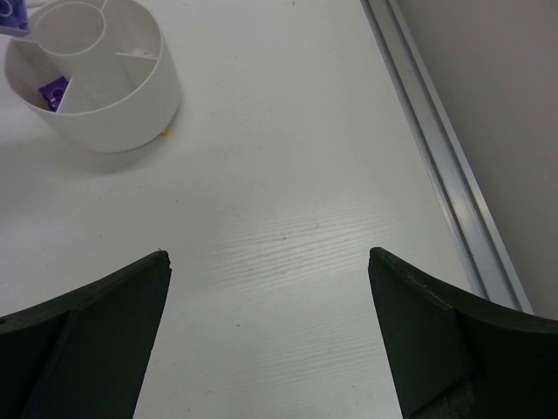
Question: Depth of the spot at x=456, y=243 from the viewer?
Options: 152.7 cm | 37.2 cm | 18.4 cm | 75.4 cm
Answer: 37.2 cm

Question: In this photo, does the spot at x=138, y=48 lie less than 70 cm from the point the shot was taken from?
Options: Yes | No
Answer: Yes

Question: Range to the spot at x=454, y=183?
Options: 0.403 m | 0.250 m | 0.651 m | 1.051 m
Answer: 0.403 m

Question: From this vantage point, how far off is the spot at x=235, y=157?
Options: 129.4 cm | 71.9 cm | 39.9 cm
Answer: 39.9 cm

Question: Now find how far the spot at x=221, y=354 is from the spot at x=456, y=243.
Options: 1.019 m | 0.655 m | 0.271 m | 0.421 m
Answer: 0.271 m

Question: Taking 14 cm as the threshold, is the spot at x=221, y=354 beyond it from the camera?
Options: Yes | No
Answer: Yes

